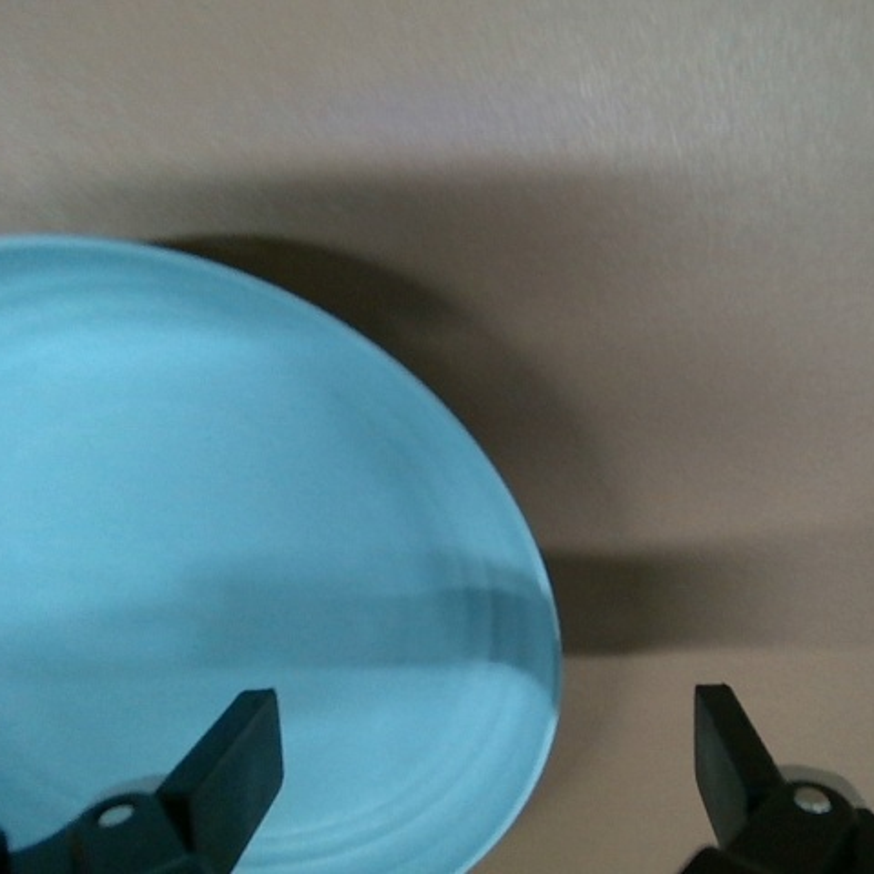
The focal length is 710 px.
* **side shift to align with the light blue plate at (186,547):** left 3.1 inches
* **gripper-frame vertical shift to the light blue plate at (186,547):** up 1.2 inches
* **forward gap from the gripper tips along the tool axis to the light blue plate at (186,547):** 0.8 inches
